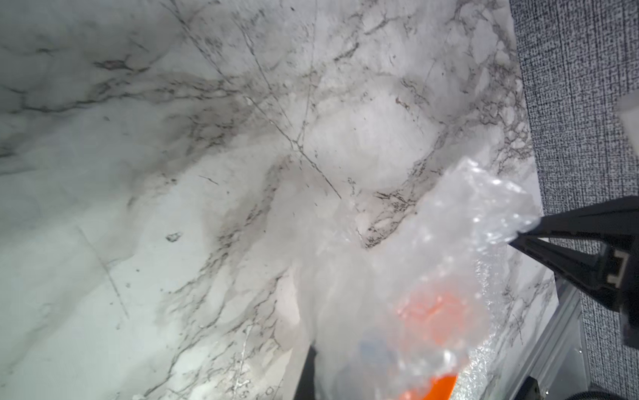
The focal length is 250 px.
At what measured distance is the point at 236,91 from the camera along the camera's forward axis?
0.538 feet

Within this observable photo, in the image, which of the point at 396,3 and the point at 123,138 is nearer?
the point at 123,138

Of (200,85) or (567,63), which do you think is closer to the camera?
(200,85)

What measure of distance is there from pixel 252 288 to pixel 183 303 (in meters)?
0.042

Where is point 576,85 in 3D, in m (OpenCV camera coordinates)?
(0.369, -0.154, 0.365)

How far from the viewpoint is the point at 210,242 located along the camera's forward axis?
161 mm

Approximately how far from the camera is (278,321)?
185 millimetres

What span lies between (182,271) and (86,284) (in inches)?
1.73

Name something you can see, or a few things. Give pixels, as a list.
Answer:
- wrap (442,251)

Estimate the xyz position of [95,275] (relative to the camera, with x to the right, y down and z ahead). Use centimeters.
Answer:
(-11.8, 3.8, 13.4)

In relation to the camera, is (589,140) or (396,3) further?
(589,140)

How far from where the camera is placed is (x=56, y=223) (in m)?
0.125

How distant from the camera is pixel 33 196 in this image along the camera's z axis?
121 mm

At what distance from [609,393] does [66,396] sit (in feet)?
2.833

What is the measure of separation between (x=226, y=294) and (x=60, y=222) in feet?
0.301

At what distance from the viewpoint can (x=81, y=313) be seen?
131mm

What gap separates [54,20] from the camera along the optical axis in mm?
122

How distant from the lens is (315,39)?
0.189 metres
